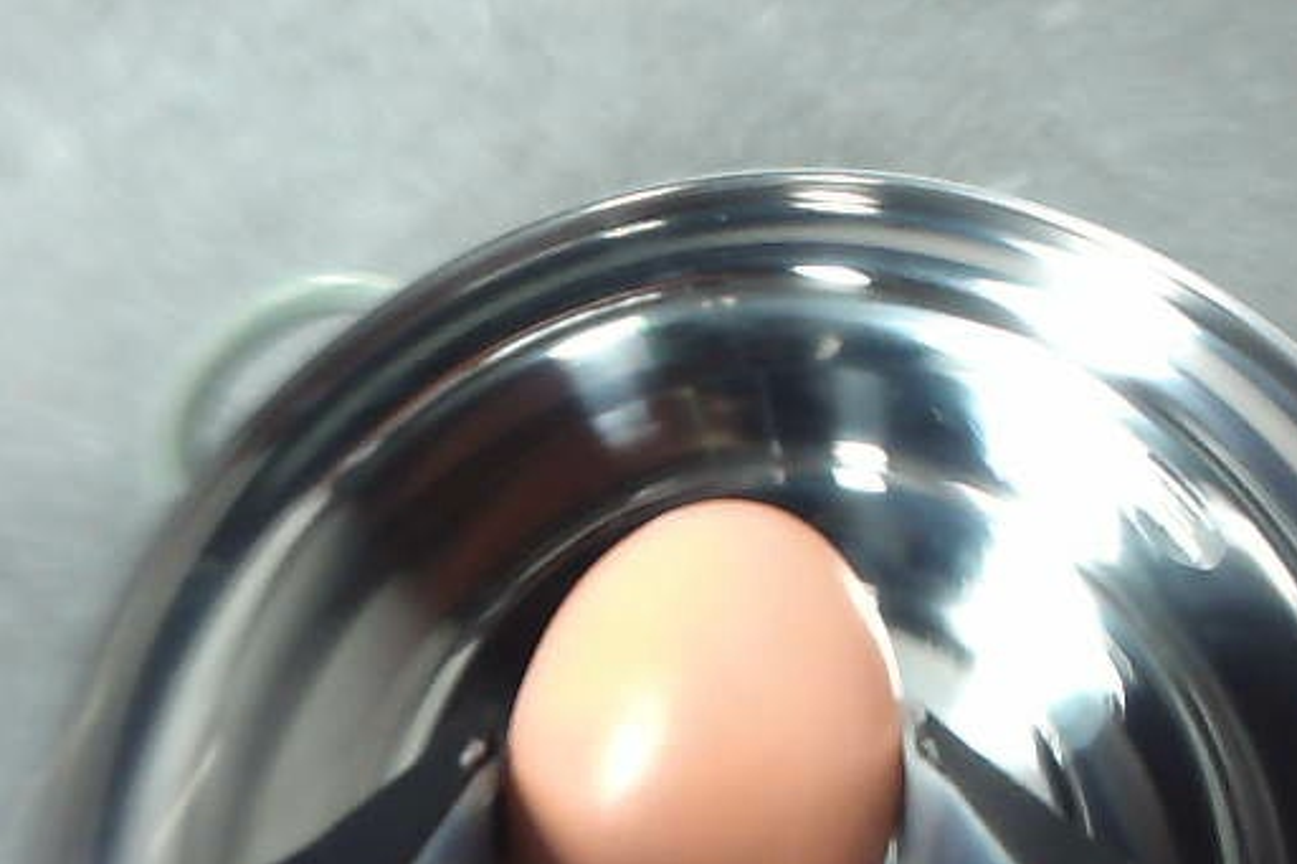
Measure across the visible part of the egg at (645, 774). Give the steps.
Actual size ≈ 4.0 cm
Opposite edges: (507, 774), (900, 774)
Size in the image = 900 − 507 = 393 px
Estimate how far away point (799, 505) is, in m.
0.25
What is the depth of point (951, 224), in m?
0.21
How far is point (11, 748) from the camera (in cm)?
35.3
